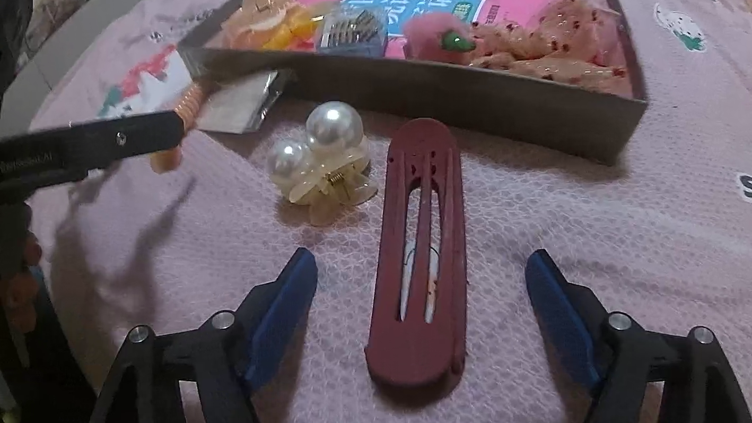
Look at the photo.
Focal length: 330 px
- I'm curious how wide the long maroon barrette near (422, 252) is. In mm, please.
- around 32 millimetres
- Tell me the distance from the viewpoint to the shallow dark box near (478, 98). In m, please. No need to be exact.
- around 0.14 metres
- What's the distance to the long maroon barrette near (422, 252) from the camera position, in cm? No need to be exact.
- around 11 centimetres
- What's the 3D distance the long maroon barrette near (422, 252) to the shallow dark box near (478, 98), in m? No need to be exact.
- around 0.07 metres
